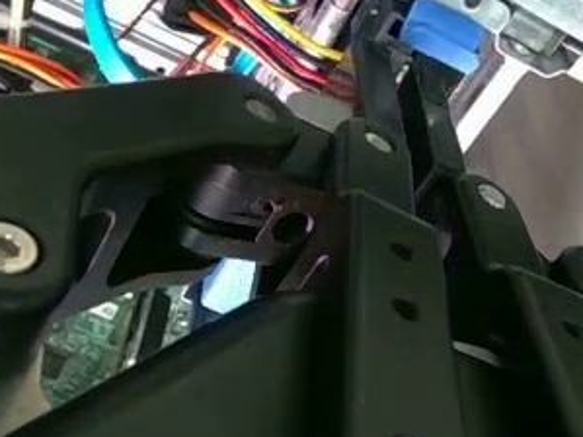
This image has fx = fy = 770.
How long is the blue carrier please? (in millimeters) Approx. 17 millimeters.
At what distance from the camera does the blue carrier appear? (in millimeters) Approx. 155 millimeters.
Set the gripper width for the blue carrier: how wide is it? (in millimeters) Approx. 11 millimeters.
